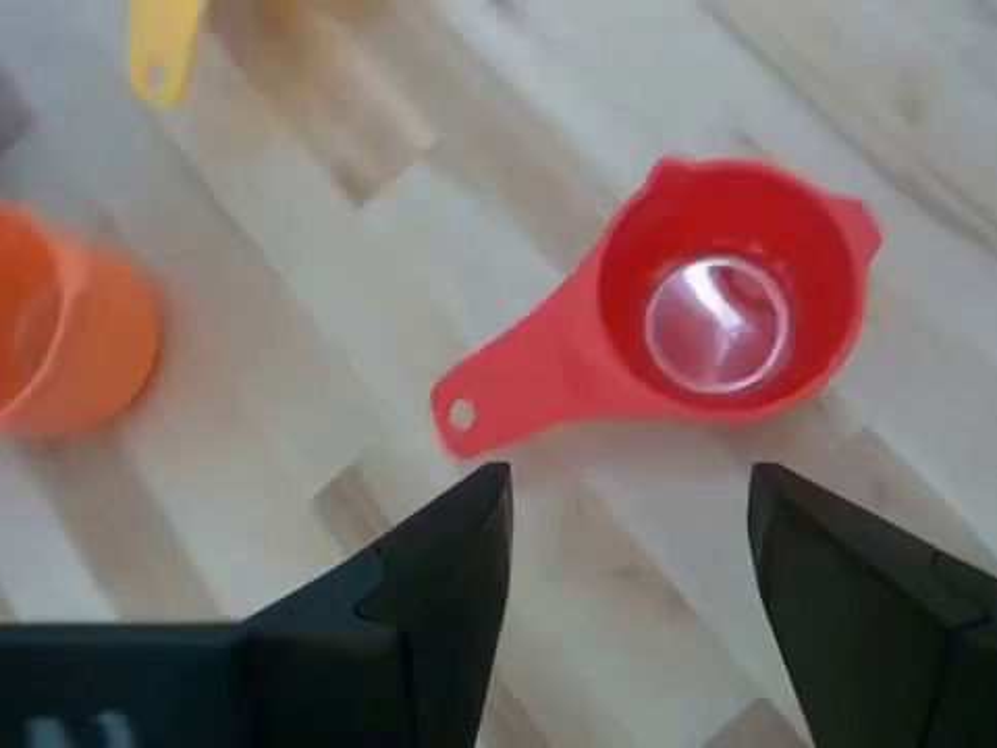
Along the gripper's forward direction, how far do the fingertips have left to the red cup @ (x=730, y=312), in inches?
Roughly 5.4 in

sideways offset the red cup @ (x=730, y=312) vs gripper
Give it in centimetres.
4.5 cm to the right

